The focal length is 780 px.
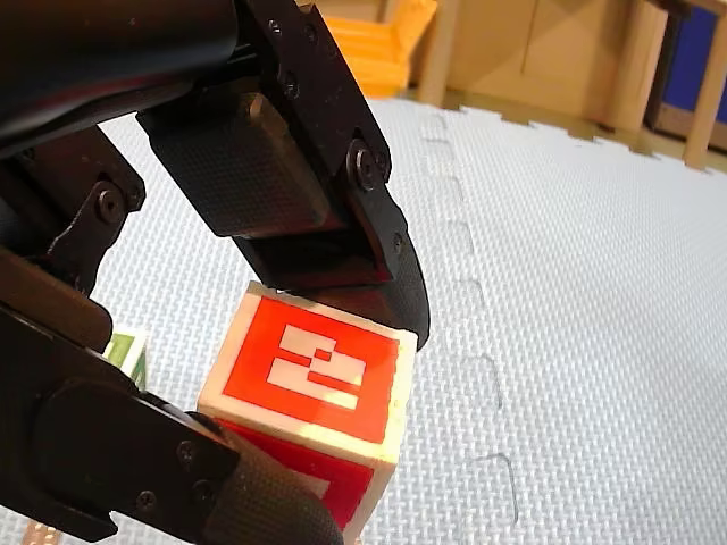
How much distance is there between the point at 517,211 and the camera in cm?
41.9

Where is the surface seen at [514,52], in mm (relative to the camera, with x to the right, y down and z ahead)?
(580, -768, 2156)

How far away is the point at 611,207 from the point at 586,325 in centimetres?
14.6

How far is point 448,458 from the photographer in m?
0.257

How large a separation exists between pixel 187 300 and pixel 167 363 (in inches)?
1.59

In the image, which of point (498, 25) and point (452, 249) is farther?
point (498, 25)

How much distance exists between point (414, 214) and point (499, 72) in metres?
1.978

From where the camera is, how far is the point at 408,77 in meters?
1.544

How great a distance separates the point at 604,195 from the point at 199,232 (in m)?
0.261

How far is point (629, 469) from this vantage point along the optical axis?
0.258 meters

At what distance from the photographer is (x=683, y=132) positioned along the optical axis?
88.24 inches

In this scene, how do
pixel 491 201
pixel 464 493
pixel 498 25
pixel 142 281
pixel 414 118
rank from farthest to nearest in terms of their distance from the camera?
pixel 498 25 → pixel 414 118 → pixel 491 201 → pixel 142 281 → pixel 464 493

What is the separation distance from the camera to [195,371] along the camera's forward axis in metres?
0.281

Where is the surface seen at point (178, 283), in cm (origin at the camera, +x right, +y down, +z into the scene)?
(-6.1, -0.9, 32.4)

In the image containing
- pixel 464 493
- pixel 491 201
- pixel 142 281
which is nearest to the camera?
pixel 464 493

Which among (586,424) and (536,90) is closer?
(586,424)

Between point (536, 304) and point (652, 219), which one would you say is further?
point (652, 219)

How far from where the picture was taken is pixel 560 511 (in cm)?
24.0

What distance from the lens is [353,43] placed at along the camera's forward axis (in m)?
1.662

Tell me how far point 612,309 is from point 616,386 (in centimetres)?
6.1

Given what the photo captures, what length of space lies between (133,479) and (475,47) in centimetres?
226.7

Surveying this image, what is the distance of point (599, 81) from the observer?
2.167m

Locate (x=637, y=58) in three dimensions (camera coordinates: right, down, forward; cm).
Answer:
(99.0, -77.7, 209.0)
